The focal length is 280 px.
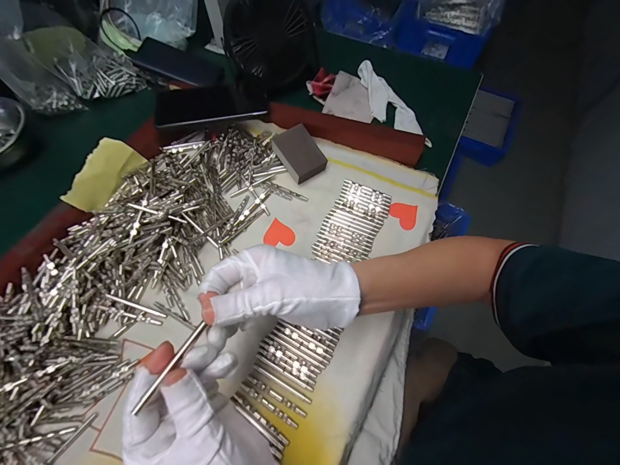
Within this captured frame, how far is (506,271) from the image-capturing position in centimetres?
25.8

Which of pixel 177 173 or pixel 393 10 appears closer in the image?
pixel 177 173

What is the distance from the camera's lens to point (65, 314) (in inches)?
11.70

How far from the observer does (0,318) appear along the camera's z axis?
285mm

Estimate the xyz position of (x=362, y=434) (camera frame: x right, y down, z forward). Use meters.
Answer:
(0.062, 0.237, 0.324)

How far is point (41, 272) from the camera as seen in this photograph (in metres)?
0.312

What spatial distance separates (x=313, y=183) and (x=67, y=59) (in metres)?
0.437

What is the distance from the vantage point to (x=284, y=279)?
7.68 inches

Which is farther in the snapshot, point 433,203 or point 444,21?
point 444,21

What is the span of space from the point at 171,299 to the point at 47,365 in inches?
5.15

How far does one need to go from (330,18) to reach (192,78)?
3.009 ft

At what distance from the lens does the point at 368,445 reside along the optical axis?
1.049ft

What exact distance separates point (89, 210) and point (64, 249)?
0.055m

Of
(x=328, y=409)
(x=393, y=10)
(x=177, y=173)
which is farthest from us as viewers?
(x=393, y=10)

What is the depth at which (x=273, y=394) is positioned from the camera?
277 mm

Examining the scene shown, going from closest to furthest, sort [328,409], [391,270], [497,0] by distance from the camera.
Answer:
1. [391,270]
2. [328,409]
3. [497,0]

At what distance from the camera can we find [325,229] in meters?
0.353

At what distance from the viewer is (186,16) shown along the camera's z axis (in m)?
0.465

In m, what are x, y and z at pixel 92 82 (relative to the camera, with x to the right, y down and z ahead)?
(-0.350, -0.242, 0.444)

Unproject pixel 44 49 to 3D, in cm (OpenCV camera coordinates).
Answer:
(-39.4, -27.2, 40.7)

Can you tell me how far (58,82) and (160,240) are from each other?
0.332m

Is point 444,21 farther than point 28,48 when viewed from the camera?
Yes

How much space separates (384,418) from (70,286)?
39.4cm
